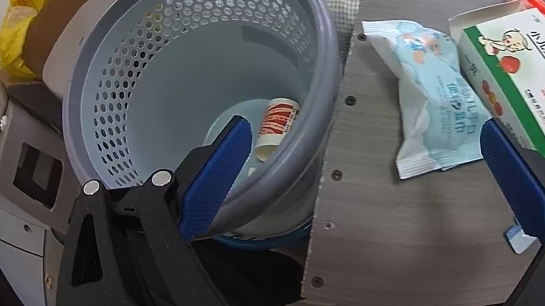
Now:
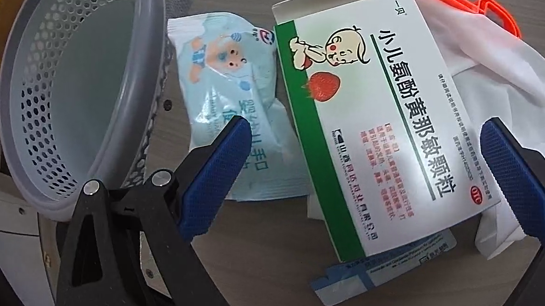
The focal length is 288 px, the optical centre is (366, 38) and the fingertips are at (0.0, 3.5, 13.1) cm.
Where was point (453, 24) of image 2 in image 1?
out of view
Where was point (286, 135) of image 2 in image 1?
[485, 103]
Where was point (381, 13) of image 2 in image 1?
[527, 21]
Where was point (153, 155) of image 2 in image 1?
[335, 148]
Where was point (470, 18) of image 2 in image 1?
out of view
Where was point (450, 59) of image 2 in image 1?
out of view
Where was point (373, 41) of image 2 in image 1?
[529, 37]
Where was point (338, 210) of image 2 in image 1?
[542, 140]
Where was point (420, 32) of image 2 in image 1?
out of view
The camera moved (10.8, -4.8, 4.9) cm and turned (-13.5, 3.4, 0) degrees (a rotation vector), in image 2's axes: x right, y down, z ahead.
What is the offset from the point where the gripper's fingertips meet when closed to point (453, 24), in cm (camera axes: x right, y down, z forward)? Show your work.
In image 1: out of view, so can't triangulate
Depth by eye ≈ 16.7 cm
Right of the camera ≈ 5.2 cm
Down from the camera ≈ -0.9 cm
Offset = (right, down, depth) - fingertips = (5.2, -0.9, 16.7) - (0.0, 3.5, 13.1) = (5.2, -4.4, 3.6) cm
Between the fingers? no
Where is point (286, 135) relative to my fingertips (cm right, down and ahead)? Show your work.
In image 1: (485, 103)
Lens distortion: too large to triangulate
Depth by eye ≈ 13.8 cm
Right of the camera ≈ -4.1 cm
Down from the camera ≈ 5.0 cm
Offset = (right, down, depth) - fingertips = (-4.1, 5.0, 13.8) - (0.0, 3.5, 13.1) = (-4.1, 1.5, 0.7) cm
Between the fingers? maybe
